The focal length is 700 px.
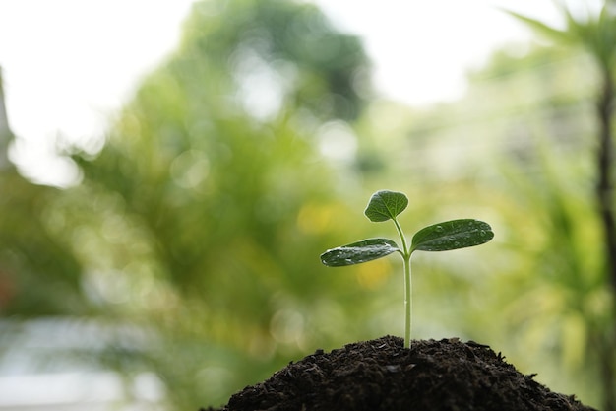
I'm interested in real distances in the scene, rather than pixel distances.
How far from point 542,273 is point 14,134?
150 cm

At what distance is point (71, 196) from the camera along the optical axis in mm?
1974

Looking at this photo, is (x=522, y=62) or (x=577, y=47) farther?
(x=522, y=62)

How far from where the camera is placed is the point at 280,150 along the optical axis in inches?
88.2

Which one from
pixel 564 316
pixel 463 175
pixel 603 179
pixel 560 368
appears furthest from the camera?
pixel 463 175

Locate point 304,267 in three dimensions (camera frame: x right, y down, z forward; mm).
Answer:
(-10, 177, 2004)

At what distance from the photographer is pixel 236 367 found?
73.6 inches

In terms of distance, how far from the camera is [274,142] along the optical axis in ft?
7.33

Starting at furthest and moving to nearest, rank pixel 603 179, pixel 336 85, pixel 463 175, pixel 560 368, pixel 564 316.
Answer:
pixel 336 85, pixel 463 175, pixel 560 368, pixel 564 316, pixel 603 179

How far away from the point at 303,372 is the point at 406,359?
6 cm

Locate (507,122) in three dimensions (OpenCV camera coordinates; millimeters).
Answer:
(1332, -552, 4684)

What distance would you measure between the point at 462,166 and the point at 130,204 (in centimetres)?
316

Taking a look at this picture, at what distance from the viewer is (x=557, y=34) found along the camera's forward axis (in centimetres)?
151

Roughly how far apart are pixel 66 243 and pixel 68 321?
221 millimetres

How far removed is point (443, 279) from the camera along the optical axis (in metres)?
2.27

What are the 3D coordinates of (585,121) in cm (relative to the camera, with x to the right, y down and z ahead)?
(132, -40, 332)

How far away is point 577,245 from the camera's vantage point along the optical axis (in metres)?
1.74

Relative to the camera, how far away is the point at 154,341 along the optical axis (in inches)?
79.7

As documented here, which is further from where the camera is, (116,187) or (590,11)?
(116,187)

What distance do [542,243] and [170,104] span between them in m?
1.19

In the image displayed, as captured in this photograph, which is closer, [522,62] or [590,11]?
[590,11]

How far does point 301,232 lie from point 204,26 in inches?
264

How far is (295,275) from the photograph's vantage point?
2.00 m
